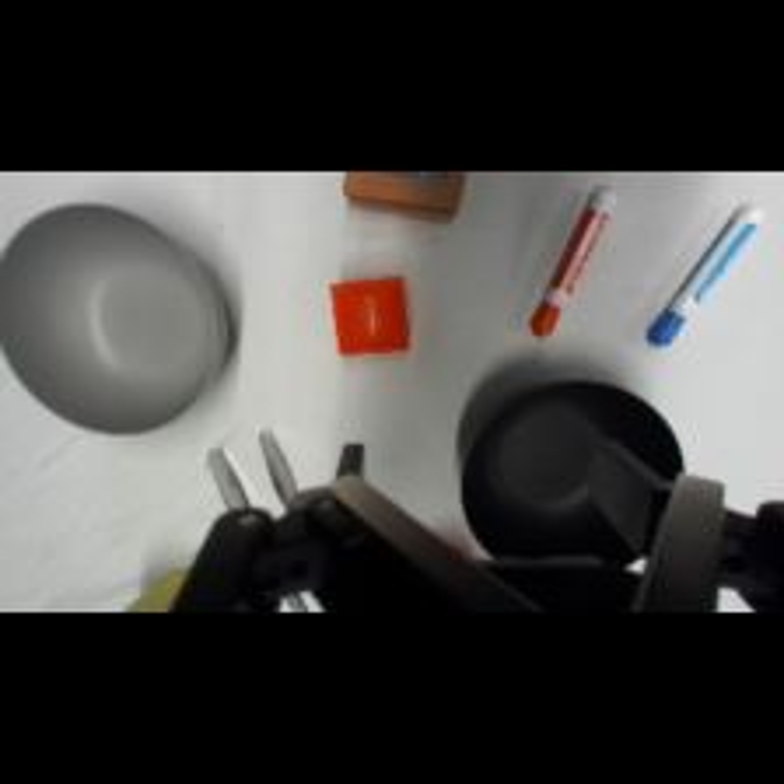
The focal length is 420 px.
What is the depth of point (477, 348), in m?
0.377
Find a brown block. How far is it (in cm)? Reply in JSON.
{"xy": [404, 190], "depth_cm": 31.7}
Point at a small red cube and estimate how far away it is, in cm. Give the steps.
Location: (372, 316)
Edges: (332, 319), (409, 313)
Size in pixels = √((409 - 332)² + (319 - 313)²) = 77 px
Real size ≈ 5.9 cm
Depth = focal length × real size / size in pixels = 420 × 5.9 / 77 = 32.2 cm
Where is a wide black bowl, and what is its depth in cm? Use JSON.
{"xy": [561, 456], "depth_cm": 39.4}
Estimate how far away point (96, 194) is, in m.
0.359
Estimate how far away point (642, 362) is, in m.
0.375
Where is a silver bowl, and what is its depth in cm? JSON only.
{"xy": [110, 316], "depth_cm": 37.9}
